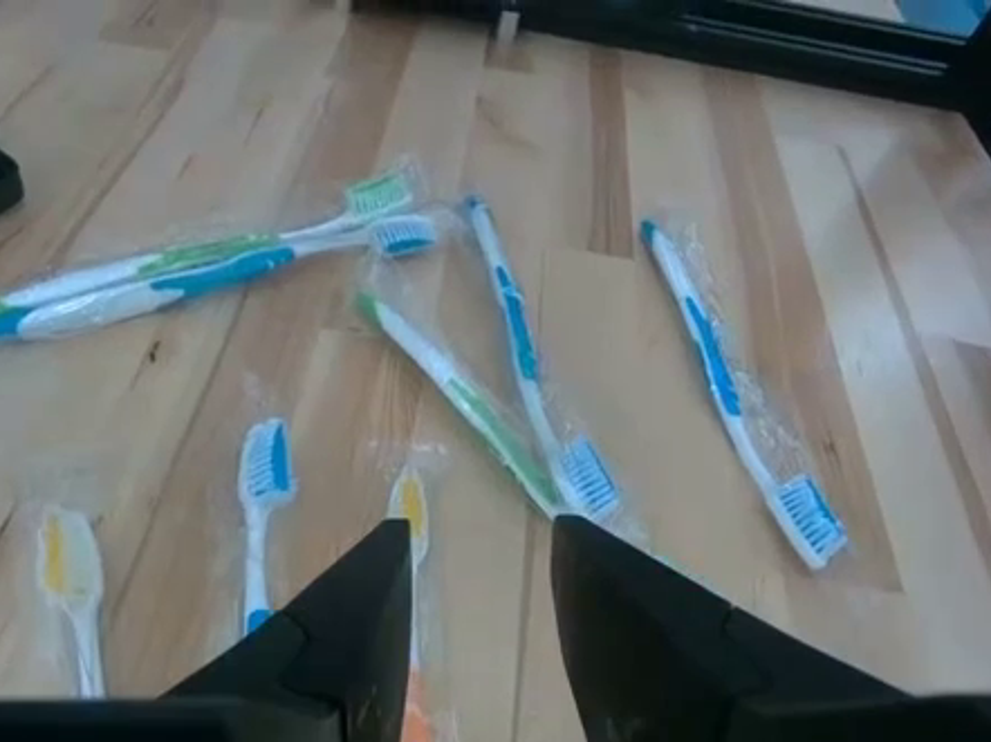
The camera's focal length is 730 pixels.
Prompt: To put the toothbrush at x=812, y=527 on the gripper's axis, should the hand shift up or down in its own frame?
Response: down

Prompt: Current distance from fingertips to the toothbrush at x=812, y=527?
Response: 18.4 cm

